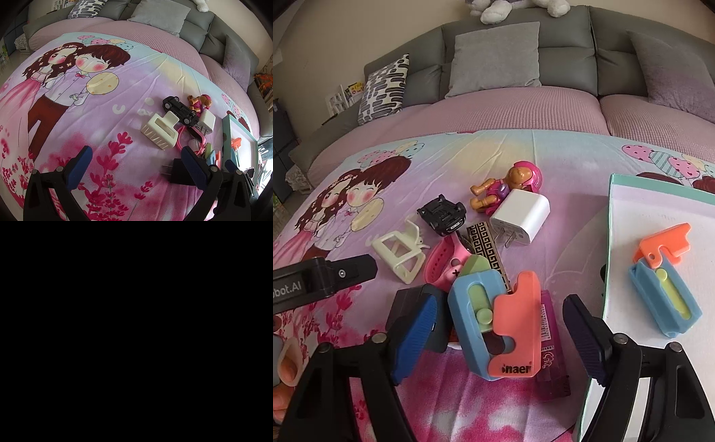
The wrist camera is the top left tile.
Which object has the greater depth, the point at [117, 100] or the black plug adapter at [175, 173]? The point at [117, 100], by depth.
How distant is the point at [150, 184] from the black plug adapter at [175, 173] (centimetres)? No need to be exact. Straight line: 4cm.
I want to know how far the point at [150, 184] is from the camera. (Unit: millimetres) Approximately 127mm.
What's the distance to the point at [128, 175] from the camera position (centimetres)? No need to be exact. Depth: 13cm.
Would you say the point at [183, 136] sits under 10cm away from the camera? nope
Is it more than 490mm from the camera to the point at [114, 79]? nope
